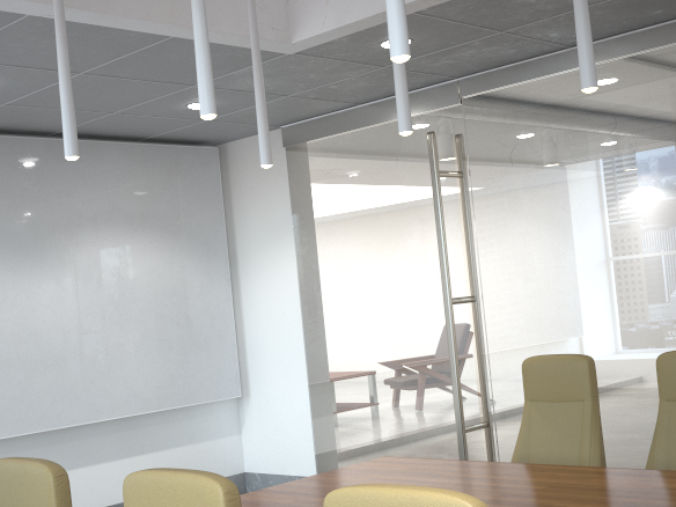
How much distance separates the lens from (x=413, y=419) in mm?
8770

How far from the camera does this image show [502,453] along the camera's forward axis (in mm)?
8203

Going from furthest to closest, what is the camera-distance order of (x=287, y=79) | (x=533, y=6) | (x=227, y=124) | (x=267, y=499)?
(x=227, y=124) → (x=287, y=79) → (x=533, y=6) → (x=267, y=499)

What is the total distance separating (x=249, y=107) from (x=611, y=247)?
122 inches

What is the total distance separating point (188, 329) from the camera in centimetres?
958

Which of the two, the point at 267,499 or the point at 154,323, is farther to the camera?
the point at 154,323

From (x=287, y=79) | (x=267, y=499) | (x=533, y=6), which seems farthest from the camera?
(x=287, y=79)

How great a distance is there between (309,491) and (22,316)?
13.3 feet

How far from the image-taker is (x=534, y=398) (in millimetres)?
5973

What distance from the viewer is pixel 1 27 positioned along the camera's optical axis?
556 cm

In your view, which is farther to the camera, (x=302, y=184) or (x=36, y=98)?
(x=302, y=184)

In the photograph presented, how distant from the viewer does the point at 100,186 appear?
29.5ft

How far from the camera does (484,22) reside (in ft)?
21.9

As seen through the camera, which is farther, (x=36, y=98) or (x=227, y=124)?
(x=227, y=124)

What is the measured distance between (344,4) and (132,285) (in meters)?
3.85

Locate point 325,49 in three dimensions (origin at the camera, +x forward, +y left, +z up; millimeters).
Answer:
(6897, 85, 1362)

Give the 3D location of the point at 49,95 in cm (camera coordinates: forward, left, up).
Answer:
(732, 209, 115)

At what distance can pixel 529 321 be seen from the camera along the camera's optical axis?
26.3 ft

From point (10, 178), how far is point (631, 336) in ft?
16.4

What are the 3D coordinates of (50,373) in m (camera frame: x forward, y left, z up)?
(8.40, 2.40, -1.00)

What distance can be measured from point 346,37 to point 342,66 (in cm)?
80

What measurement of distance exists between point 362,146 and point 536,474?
452 cm

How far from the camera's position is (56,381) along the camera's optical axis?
8.44 metres
